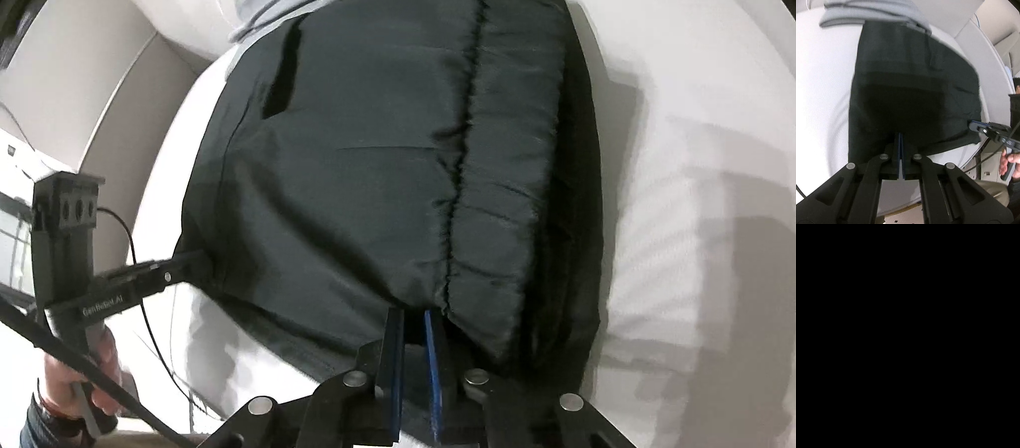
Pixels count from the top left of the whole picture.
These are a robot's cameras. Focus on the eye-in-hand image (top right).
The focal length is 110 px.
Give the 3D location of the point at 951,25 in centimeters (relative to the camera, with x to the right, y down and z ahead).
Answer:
(28.1, -52.6, 45.2)

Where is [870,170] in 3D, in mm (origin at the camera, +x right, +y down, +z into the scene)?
(-25, 40, 62)

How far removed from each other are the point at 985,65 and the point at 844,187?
681 mm

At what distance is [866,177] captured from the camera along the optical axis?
5.5cm

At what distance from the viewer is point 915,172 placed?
0.07m

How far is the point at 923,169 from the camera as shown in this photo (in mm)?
66

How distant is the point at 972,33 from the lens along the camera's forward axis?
43.0 centimetres

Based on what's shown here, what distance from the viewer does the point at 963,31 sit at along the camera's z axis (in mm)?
475

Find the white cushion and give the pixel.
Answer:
(808,77)

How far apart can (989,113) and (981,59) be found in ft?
1.00

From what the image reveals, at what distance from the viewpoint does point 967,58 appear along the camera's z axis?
0.52 m

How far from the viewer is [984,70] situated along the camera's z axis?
446 millimetres

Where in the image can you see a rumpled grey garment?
[868, 17]

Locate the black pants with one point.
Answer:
(911,89)

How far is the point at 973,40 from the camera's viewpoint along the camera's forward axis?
0.45m

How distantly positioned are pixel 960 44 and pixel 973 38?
107 mm
